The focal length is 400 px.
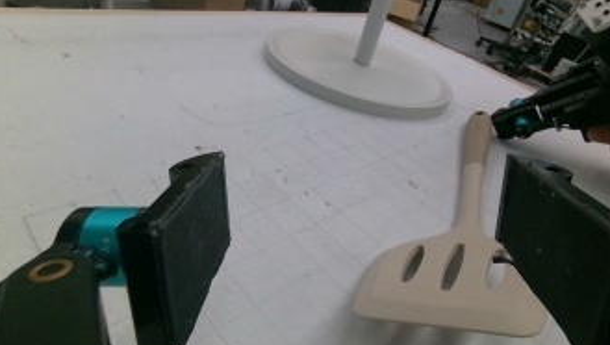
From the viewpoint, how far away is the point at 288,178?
0.834ft

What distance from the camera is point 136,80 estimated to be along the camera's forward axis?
0.313 meters

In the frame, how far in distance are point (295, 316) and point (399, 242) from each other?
0.082 metres

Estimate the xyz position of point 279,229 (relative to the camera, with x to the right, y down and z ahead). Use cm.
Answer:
(-1.3, 3.0, 21.6)

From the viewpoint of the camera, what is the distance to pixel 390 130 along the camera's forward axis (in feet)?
1.126

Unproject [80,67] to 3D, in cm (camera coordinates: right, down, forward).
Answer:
(-16.9, -7.9, 30.9)

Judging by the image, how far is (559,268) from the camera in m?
0.079

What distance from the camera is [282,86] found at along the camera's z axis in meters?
0.365

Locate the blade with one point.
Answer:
(445, 279)

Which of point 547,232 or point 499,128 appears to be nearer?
point 547,232

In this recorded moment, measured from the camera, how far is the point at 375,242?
0.224 m

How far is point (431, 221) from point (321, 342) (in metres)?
0.118

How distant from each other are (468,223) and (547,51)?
333.9cm

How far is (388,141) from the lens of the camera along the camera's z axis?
12.82 inches

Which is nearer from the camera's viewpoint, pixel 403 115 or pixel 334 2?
pixel 403 115

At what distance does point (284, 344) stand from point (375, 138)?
0.200 meters

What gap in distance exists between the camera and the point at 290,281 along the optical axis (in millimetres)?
190

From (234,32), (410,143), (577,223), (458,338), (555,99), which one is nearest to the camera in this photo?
(577,223)
